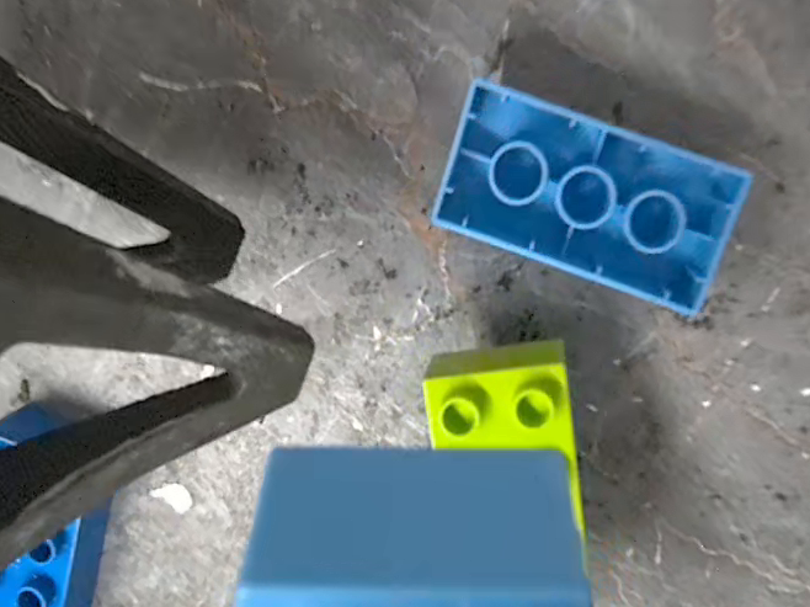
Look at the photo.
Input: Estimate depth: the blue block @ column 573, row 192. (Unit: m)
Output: From where the picture was taken, the blue block @ column 573, row 192 is about 0.191 metres away.
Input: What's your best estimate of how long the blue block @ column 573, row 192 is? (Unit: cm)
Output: End to end, the blue block @ column 573, row 192 spans about 6.5 centimetres.
